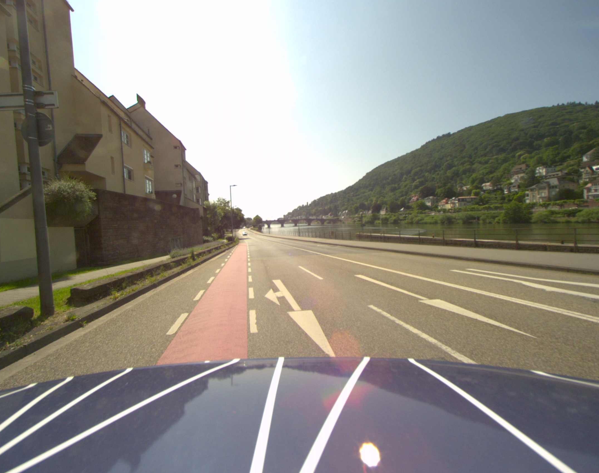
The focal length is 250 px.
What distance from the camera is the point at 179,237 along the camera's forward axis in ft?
69.3

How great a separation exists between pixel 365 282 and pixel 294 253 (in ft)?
33.8

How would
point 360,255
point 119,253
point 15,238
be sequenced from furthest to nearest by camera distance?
1. point 360,255
2. point 119,253
3. point 15,238

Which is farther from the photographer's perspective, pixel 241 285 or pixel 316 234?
pixel 316 234

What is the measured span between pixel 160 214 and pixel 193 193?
29312 mm

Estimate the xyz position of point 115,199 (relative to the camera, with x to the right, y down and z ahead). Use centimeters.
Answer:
(-947, -187, 1224)

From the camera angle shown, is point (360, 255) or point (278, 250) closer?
point (360, 255)

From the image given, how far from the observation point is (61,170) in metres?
12.2

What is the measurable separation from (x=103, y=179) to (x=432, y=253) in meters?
19.9

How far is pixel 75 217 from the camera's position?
888 cm

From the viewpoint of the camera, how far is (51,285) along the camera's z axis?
7.28 metres

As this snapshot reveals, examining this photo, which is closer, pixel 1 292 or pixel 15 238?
pixel 1 292

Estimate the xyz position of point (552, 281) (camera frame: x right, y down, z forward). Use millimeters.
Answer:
(7620, 1358, 8291)

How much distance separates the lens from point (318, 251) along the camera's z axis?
66.0 ft

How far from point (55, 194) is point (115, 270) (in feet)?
11.7

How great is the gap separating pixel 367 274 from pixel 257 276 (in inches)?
161

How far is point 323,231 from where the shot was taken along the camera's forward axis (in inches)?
1433

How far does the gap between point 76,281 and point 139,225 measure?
7.25m

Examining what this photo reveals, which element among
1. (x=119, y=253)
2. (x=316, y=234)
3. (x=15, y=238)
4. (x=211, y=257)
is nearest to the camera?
(x=15, y=238)

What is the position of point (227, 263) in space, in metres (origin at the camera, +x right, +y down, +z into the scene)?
(-3.91, 1.45, 13.35)

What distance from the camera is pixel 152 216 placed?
52.0 ft

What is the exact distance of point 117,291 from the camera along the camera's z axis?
6.08 m

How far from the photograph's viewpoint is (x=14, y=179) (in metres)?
8.29
